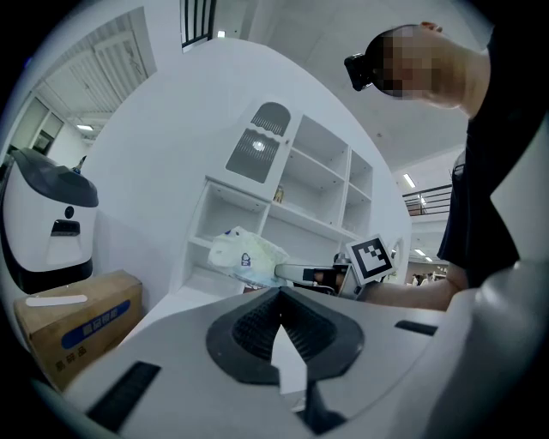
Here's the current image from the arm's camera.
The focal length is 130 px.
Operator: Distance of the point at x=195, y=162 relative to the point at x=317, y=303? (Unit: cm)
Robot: 90.4 centimetres
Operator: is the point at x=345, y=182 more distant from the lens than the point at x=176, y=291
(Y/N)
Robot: Y
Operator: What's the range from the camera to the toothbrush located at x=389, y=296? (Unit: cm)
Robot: I don't see any toothbrush in this image.
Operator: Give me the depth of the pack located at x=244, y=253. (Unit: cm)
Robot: 20.1 centimetres
